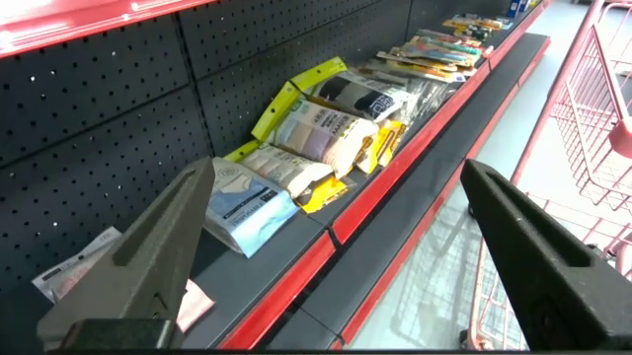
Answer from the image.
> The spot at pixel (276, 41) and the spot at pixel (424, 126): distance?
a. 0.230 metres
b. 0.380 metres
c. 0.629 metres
b
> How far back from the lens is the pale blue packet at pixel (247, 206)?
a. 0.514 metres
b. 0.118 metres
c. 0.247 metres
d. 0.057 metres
a
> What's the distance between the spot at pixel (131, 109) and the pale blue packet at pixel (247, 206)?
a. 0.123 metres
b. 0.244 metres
b
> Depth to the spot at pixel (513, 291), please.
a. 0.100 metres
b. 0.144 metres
a
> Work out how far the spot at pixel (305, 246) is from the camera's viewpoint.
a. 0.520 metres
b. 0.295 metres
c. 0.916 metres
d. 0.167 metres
a
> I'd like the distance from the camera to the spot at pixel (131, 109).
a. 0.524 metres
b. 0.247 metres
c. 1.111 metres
a
